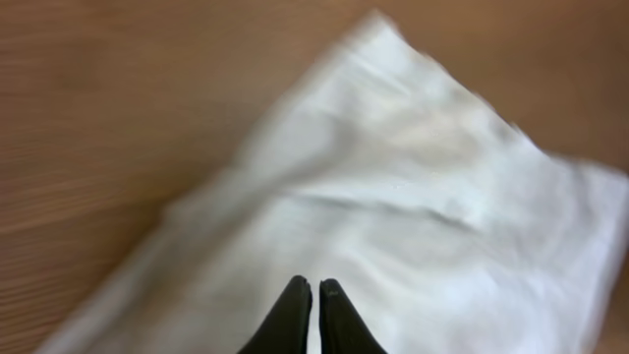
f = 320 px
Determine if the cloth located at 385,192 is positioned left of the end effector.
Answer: Nope.
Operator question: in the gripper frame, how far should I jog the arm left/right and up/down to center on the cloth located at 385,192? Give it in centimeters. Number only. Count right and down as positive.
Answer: 5.6, 5.0
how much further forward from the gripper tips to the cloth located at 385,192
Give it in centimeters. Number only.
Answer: 15.4
